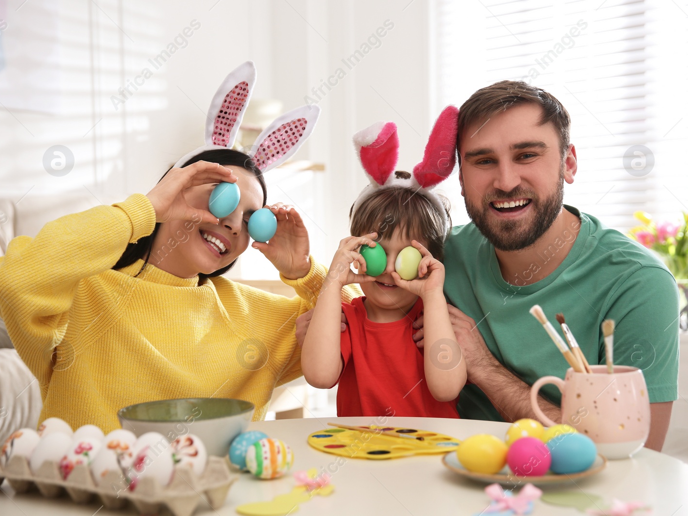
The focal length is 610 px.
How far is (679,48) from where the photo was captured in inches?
111

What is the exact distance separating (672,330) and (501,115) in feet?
1.72

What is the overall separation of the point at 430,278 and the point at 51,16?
2.29 meters

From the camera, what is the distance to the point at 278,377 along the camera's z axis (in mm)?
1266

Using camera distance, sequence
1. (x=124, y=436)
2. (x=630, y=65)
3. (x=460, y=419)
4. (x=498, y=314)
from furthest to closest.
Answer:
(x=630, y=65), (x=498, y=314), (x=460, y=419), (x=124, y=436)

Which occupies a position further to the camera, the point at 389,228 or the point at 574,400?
the point at 389,228

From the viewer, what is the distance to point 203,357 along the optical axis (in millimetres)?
1144

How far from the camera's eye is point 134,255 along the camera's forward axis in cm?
125

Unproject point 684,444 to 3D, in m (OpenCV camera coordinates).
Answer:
(1.36, 0.75, 2.44)

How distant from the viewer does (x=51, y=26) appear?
2616 millimetres

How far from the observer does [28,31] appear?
2540 mm

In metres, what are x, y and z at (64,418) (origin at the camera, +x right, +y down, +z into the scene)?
(-0.49, 0.28, 1.07)

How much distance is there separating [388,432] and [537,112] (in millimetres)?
766

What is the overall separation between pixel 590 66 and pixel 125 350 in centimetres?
271

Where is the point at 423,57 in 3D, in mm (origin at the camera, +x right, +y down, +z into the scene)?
(445, -1117, 3412)

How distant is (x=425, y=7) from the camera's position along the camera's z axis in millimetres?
3389

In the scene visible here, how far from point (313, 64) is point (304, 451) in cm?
321

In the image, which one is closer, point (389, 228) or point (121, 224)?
point (121, 224)

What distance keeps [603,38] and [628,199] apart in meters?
0.79

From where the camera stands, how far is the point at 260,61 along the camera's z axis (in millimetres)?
3713

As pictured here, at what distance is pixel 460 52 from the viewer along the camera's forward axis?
11.0ft

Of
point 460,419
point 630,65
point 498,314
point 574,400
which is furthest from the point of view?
point 630,65

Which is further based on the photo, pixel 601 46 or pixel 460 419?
pixel 601 46
